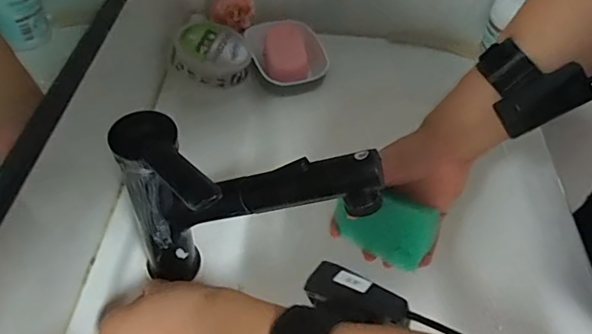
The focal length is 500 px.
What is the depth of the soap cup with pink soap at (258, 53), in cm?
65.8
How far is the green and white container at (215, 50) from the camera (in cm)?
62.5
